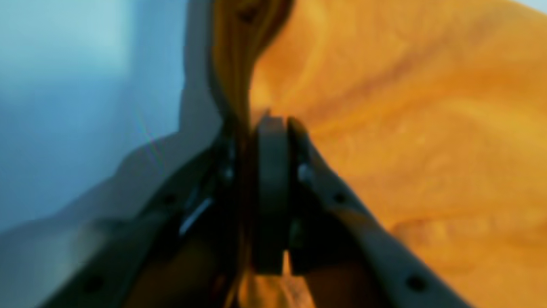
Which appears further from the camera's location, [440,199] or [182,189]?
[440,199]

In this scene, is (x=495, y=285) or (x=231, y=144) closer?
(x=231, y=144)

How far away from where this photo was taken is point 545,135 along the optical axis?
0.177 m

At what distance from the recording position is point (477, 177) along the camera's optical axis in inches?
6.37

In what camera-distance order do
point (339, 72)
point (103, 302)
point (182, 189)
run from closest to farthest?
1. point (103, 302)
2. point (182, 189)
3. point (339, 72)

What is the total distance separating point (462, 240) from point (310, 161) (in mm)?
101

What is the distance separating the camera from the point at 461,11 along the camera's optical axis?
0.161m

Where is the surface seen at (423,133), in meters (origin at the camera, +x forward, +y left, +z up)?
(0.156, -0.062, 0.008)

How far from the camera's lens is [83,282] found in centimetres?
6.1

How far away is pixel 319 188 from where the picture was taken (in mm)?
88

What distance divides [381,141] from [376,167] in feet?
0.036

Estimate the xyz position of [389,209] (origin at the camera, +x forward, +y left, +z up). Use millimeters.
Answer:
(150, -46, -22)

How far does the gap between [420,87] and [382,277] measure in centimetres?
11.2

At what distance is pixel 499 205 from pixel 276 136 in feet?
0.390

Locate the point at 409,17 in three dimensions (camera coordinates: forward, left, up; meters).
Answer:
(0.154, -0.055, 0.056)

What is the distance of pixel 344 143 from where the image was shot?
146 millimetres

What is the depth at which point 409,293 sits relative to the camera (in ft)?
0.199

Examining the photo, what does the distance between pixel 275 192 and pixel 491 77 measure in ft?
0.416

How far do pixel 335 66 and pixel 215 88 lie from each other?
1.85 inches

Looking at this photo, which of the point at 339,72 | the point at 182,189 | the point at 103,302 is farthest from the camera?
the point at 339,72

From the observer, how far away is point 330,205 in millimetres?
82

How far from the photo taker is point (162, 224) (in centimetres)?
7.5
